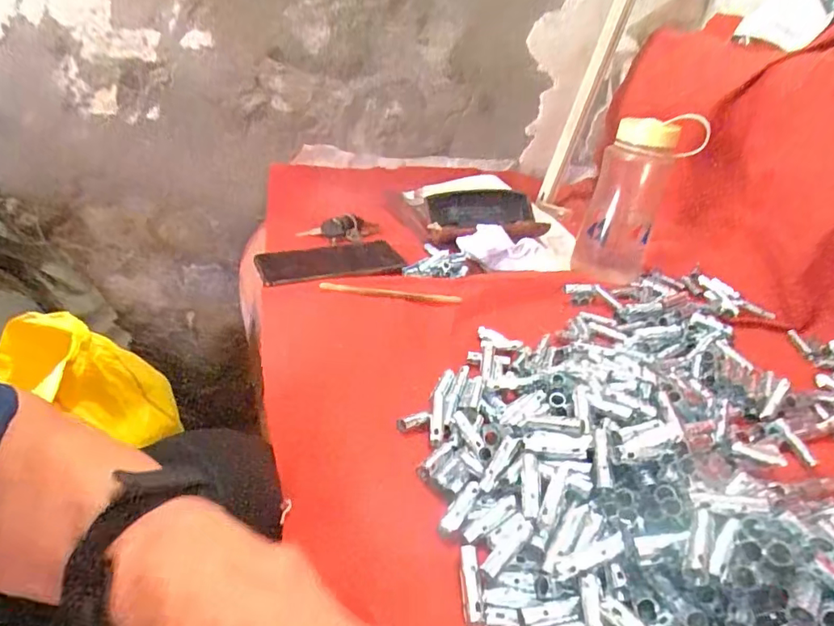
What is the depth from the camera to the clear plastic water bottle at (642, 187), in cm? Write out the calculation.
Edge pixels: (689, 112), (601, 278)
Actual size parallel to the image plane ≈ 23.8 cm
Apparent size = √((689 − 601)² + (278 − 112)²) = 188 px
Focal length ≈ 500 px
Depth = focal length × actual size ÷ apparent size = 500 × 23.8 ÷ 188 = 63.3 cm
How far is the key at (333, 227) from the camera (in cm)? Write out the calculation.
Edge pixels: (297, 235), (376, 223)
Actual size parallel to the image plane ≈ 10.4 cm
Apparent size = √((376 − 297)² + (235 − 223)²) = 80 px
Depth = focal length × actual size ÷ apparent size = 500 × 10.4 ÷ 80 = 65.0 cm
